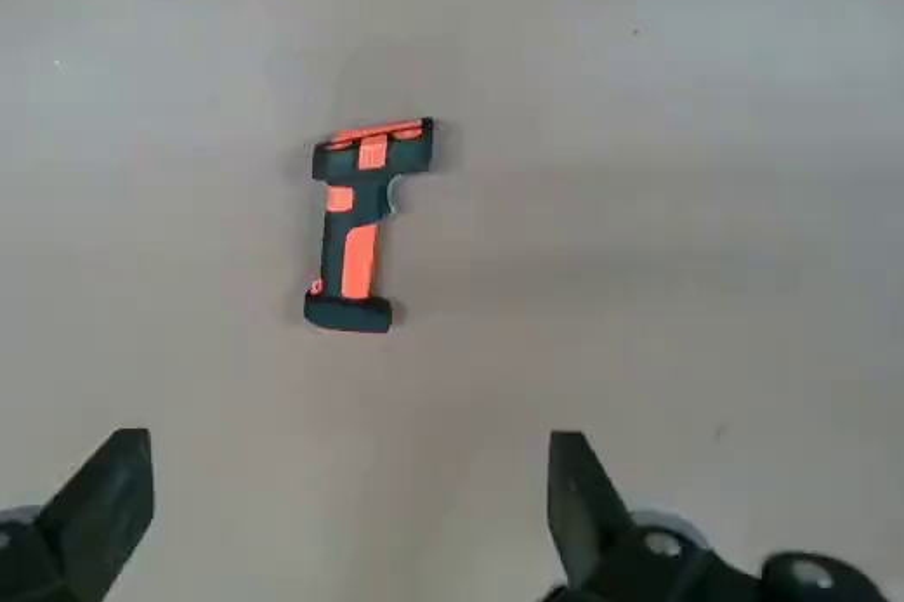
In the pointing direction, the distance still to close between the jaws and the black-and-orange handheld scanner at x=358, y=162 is 40.7 cm.
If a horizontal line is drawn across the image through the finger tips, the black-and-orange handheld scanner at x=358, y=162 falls above it.
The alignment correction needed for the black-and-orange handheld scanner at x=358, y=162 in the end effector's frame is 2.5 cm to the left and 4.9 cm up.
